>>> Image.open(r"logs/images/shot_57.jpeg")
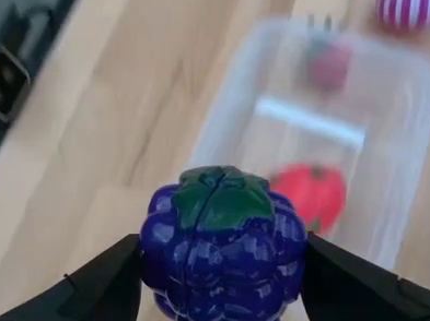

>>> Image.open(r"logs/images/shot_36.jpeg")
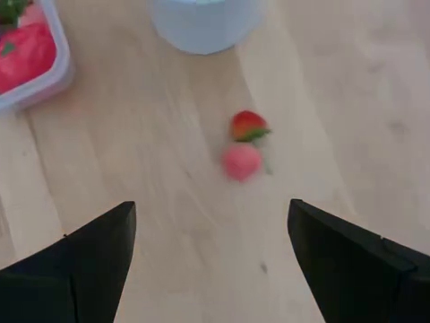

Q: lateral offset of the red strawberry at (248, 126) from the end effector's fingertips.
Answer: It comes to 3.9 centimetres to the right.
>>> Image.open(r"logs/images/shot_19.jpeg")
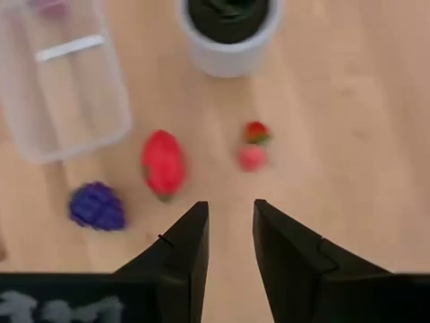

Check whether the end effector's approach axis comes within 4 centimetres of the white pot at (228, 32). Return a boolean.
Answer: false
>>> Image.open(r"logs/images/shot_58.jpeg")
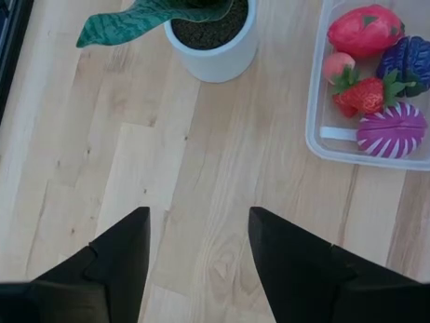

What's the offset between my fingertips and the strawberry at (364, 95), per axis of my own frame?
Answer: Head 16.6 centimetres to the right, 2.6 centimetres up and 18.9 centimetres forward.
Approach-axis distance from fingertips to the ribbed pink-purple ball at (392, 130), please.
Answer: About 17.5 centimetres along the axis.
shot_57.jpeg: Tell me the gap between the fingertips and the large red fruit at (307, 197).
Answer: 11.5 centimetres.
